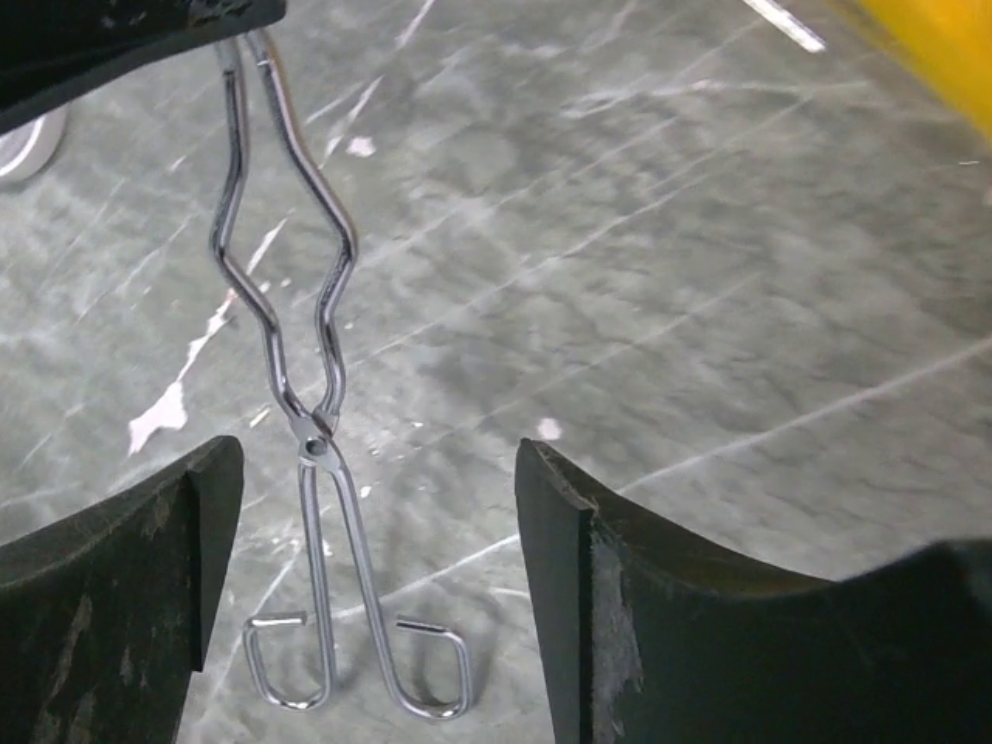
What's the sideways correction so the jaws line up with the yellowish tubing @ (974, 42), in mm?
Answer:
Right by 141 millimetres.
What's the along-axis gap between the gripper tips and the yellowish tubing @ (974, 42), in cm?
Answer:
8 centimetres.
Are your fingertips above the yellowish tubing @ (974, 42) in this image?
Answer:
No.
